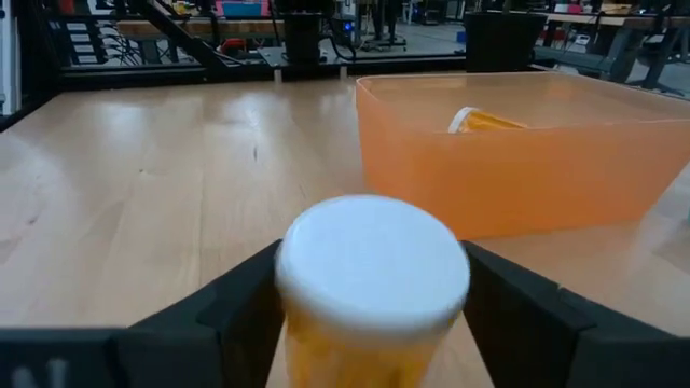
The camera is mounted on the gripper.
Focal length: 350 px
Viewed in portrait after a clockwise quarter-turn, does the orange bin at (574, 171) lie toward the top or bottom? Answer in JSON.
Answer: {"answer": "bottom"}
If the camera had to dodge the orange bin at (574, 171), which way should it dodge, right or left? Answer in JSON.
Answer: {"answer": "left"}
